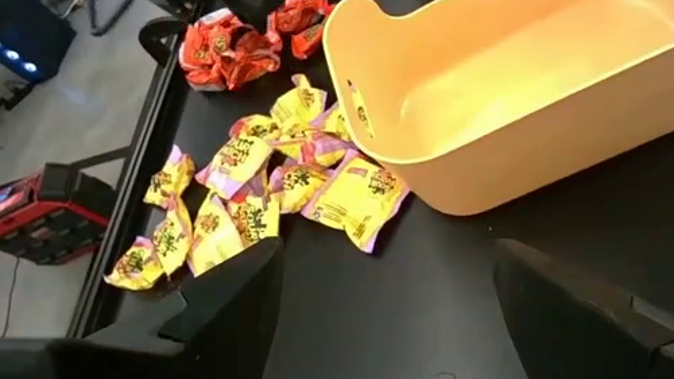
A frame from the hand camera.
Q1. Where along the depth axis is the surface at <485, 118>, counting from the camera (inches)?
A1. 14.6 inches

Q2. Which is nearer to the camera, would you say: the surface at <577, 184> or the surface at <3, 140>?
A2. the surface at <577, 184>

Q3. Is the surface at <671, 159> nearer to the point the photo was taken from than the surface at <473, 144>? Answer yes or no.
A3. no

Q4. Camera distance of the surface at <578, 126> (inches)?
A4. 9.7 inches

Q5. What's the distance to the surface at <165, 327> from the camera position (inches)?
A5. 2.5 inches

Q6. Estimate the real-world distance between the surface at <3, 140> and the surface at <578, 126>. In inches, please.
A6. 144.0 inches

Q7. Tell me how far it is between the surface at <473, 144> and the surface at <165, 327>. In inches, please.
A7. 8.1 inches

